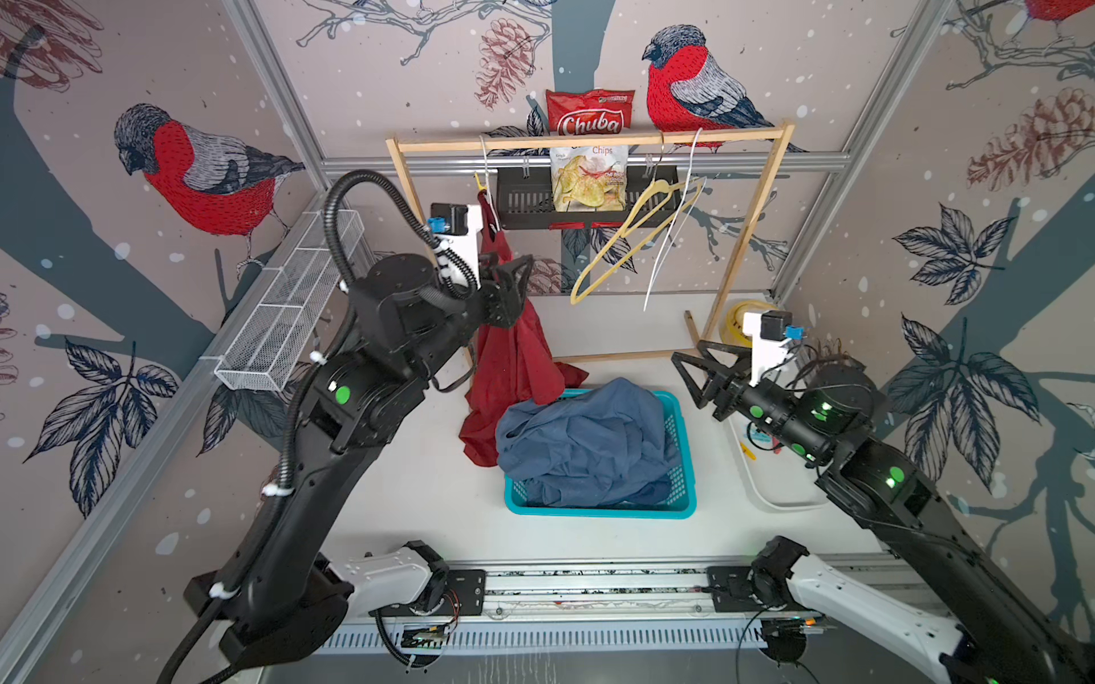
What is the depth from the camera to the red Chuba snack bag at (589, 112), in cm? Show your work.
Edge pixels: (546, 112), (632, 112)
True size ≈ 18.0 cm
Apparent size = 632 - 546 = 86 px
Focal length ≈ 410 px
Depth = focal length · true size / apparent size = 410 · 18.0 / 86 = 85.8 cm
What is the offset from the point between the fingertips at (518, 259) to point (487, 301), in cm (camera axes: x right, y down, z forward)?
-2.7, 6.1, -7.8
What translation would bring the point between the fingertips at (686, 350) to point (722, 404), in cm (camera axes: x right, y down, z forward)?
2.1, 6.3, -7.9
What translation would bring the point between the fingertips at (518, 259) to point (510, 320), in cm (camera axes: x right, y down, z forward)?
-0.1, 8.2, -7.5
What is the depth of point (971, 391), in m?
0.699
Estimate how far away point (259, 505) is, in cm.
77.0
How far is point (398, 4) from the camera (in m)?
0.748
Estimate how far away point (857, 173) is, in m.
0.948
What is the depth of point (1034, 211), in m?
0.596
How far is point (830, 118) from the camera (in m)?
0.911
